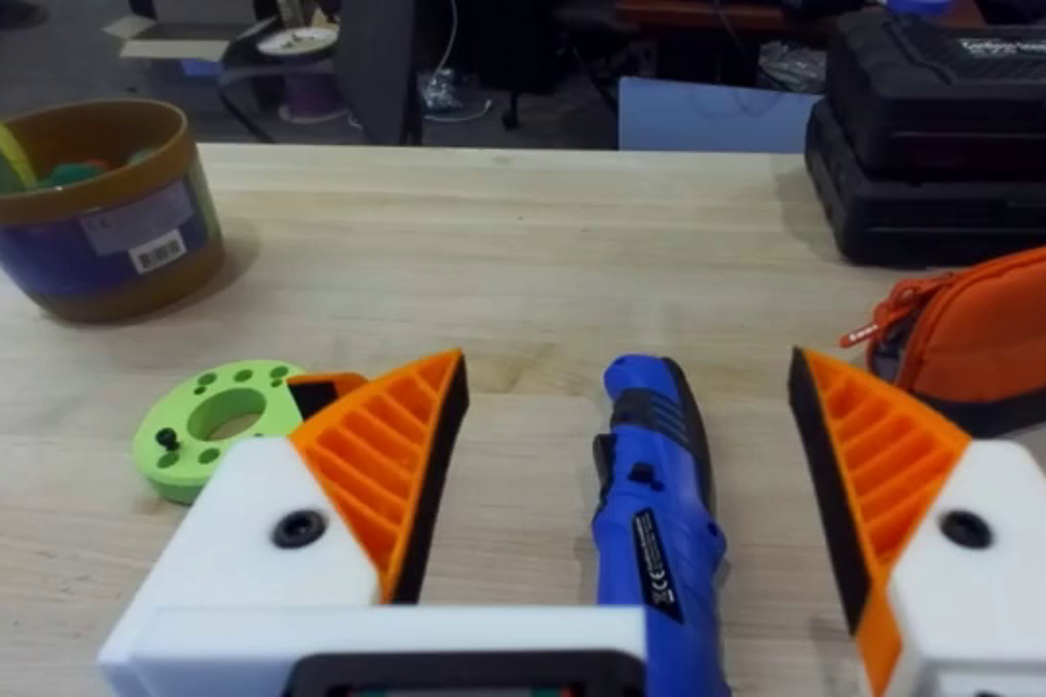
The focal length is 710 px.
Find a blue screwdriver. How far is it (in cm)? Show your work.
Pixel: (655, 514)
Edge pixels: (591, 527), (717, 524)
Size in pixels = sqrt((717 - 591)**2 + (527 - 524)**2) = 126 px
Physical size ~ 5.3 cm
Depth = focal length * physical size / size in pixels = 710 * 5.3 / 126 = 29.9 cm
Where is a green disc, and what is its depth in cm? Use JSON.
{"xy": [217, 419], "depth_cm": 38.2}
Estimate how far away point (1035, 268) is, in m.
0.34
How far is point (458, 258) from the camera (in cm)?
51.0
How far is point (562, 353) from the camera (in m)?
0.43
